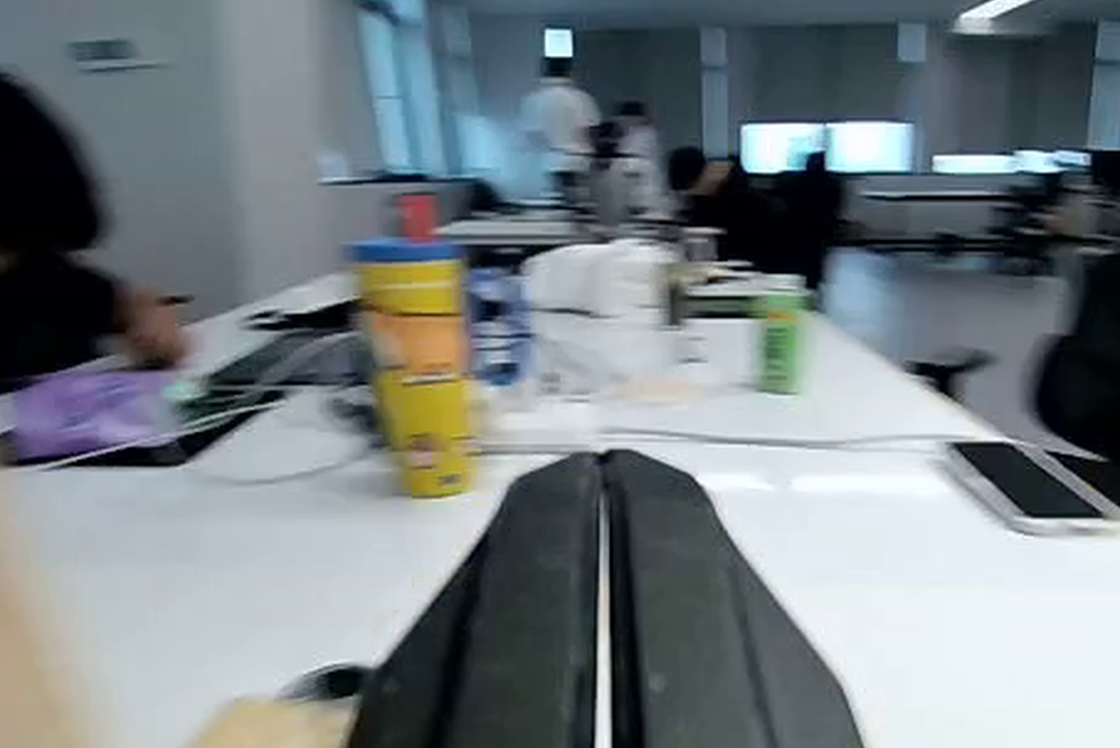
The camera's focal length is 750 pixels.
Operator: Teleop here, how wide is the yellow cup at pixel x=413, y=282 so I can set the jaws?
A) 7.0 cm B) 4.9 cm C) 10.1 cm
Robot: A
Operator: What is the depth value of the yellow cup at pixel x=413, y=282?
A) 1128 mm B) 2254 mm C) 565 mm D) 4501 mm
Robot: C
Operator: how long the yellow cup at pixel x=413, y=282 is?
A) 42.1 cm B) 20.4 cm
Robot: B
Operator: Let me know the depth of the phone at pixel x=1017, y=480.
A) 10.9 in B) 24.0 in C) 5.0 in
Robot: B
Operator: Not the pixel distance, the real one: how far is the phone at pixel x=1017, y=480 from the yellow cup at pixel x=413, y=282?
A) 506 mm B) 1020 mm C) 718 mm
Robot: A
